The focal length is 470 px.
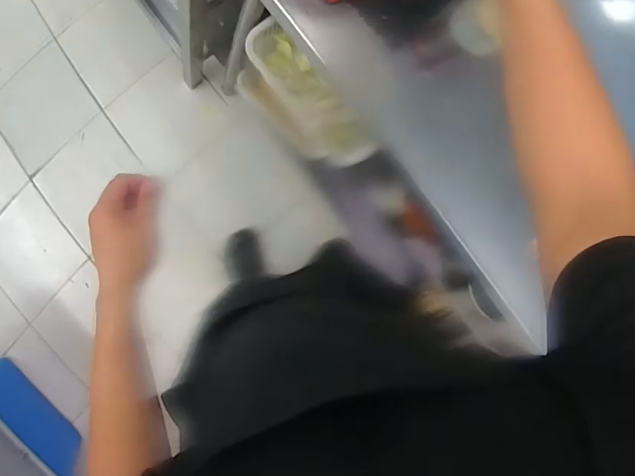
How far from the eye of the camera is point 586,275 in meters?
0.267

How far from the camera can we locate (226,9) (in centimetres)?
112.5

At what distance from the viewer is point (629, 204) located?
301mm

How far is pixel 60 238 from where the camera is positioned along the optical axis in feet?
4.116

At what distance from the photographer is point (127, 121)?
1.298 m

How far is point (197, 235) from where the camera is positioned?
1397mm

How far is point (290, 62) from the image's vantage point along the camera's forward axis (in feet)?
2.746

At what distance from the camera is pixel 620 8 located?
0.746 metres

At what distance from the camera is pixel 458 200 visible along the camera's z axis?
61.0cm
